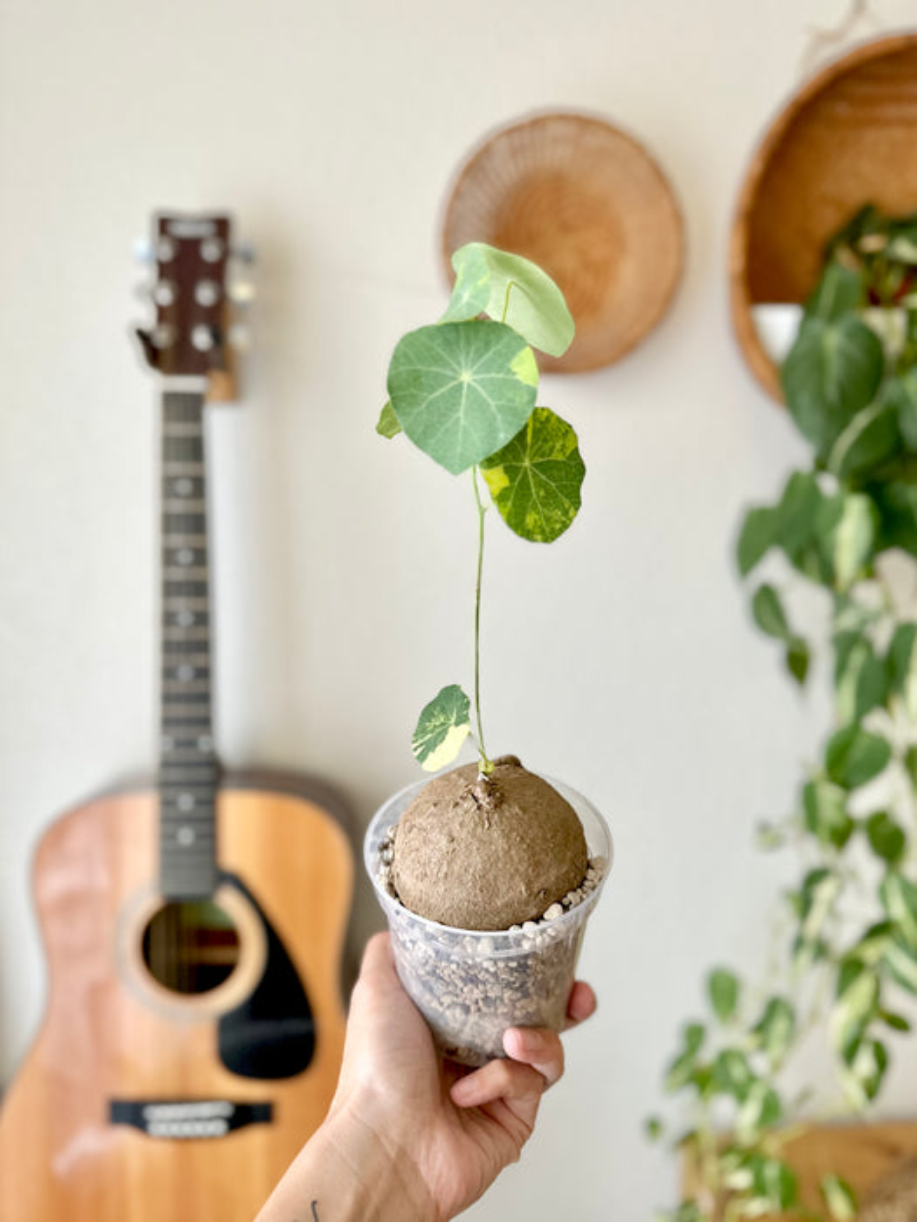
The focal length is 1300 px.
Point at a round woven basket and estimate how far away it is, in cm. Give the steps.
Pixel: (577, 224)
Opposite edges: (496, 131), (657, 320)
Apparent size = sqrt((657 - 496)^2 + (320 - 131)^2) = 248 px
Physical size: about 22.0 cm
Depth = focal length * physical size / apparent size = 1300 * 22.0 / 248 = 115.3 cm
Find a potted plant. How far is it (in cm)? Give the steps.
Pixel: (484, 816)
Opposite edges: (477, 1060), (491, 250)
Apparent size = sqrt((491 - 477)^2 + (1060 - 250)^2) = 810 px
Physical size: about 36.3 cm
Depth = focal length * physical size / apparent size = 1300 * 36.3 / 810 = 58.3 cm
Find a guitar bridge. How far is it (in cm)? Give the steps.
Pixel: (187, 1118)
Opposite edges: (109, 1116), (271, 1118)
Apparent size = sqrt((271 - 109)^2 + (1118 - 1116)^2) = 162 px
Physical size: about 13.6 cm
Depth = focal length * physical size / apparent size = 1300 * 13.6 / 162 = 109.1 cm
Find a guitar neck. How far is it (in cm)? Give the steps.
Pixel: (184, 655)
Opposite edges: (184, 379), (187, 896)
Apparent size = sqrt((187 - 184)^2 + (896 - 379)^2) = 517 px
Physical size: about 44.5 cm
Depth = focal length * physical size / apparent size = 1300 * 44.5 / 517 = 111.9 cm
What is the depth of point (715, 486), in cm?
122.2
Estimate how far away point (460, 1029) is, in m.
0.635
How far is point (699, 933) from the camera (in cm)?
128.8
